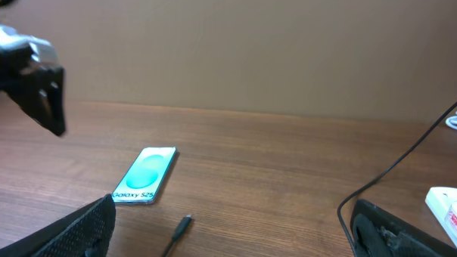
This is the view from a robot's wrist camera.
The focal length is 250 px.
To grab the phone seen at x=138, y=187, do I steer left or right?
Left, as far as I can tell.
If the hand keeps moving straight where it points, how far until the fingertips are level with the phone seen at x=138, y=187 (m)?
It's 0.225 m.
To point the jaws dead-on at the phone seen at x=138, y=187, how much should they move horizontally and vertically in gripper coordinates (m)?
Go 0.148 m to the left and 0.179 m down.
